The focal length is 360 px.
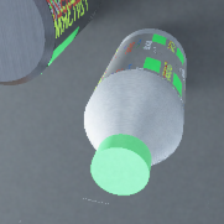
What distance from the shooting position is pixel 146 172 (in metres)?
0.175

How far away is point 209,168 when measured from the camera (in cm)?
34.9

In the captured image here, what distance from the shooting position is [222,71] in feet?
0.993

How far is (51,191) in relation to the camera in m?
0.404
